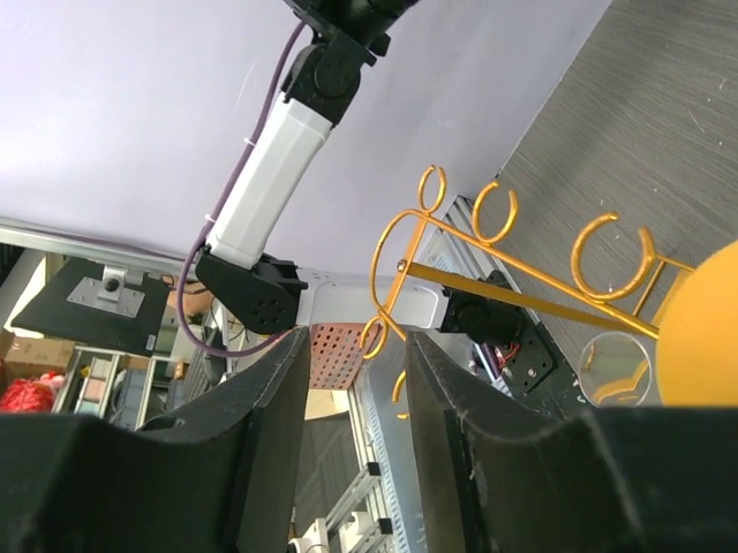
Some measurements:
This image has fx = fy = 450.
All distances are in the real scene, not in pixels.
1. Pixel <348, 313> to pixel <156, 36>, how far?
46.0 cm
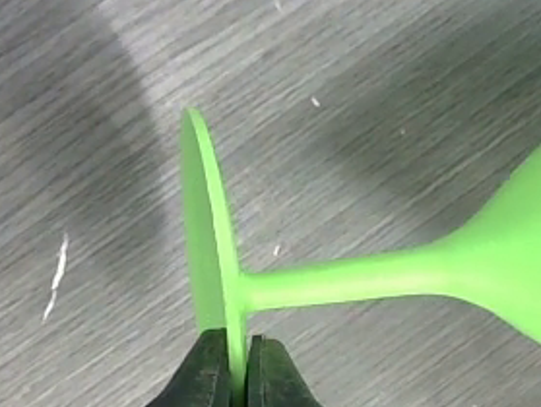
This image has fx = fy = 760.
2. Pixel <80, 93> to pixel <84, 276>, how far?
4.8 cm
